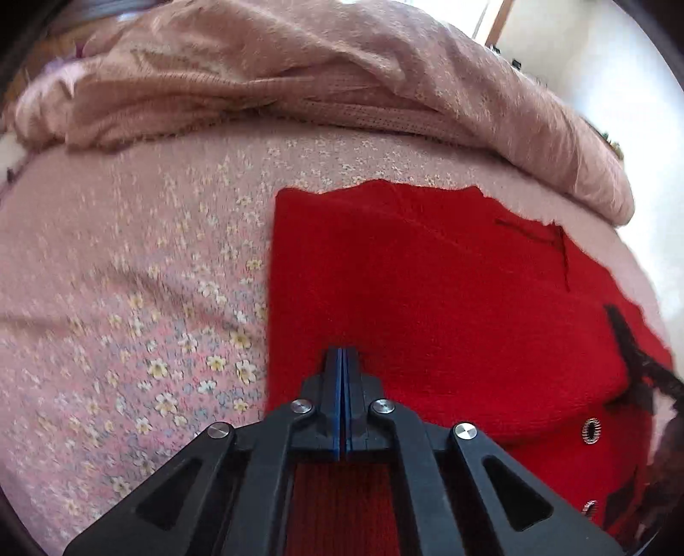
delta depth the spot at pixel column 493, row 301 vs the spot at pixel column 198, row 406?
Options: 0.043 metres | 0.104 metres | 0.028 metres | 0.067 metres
0.043 metres

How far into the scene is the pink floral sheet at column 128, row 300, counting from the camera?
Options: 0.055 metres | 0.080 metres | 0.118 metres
0.118 metres

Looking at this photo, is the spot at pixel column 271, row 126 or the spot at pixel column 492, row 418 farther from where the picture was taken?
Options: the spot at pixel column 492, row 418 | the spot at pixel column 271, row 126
the spot at pixel column 271, row 126

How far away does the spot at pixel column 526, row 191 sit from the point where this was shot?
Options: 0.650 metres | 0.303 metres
0.303 metres

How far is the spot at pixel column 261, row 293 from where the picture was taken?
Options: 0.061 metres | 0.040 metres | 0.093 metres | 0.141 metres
0.141 metres

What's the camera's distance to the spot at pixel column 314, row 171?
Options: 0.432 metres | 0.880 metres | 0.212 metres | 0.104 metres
0.212 metres

